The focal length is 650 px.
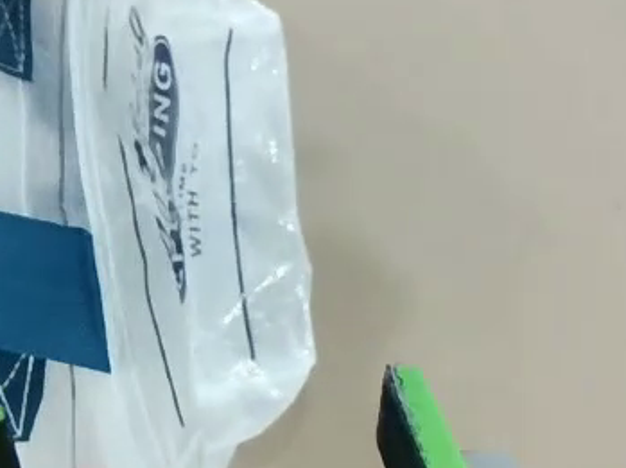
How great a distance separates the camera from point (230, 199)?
41.7 centimetres

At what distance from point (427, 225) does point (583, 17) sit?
195 mm

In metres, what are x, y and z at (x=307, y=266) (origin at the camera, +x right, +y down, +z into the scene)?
(-0.003, 0.021, 0.427)

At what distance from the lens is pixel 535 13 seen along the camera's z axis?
43.1 centimetres

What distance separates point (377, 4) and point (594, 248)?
22.7cm

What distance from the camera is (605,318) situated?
1.419 ft

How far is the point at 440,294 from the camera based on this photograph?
0.433m

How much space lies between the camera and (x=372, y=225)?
43.3cm

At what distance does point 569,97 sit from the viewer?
0.431 metres

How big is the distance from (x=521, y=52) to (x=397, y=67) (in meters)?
0.090

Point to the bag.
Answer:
(142, 217)

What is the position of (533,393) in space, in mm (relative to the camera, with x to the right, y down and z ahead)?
(158, 110, 433)

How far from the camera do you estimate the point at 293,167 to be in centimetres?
42.5

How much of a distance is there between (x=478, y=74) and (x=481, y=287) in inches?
5.72

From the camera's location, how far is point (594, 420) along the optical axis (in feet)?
1.422
